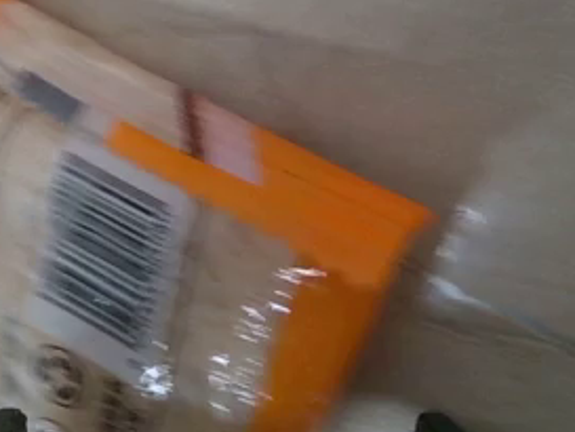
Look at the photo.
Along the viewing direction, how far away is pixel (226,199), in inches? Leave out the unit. 3.2
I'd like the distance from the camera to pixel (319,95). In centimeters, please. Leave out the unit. 8.8
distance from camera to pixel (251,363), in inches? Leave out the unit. 3.4
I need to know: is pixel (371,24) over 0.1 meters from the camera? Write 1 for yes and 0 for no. 0
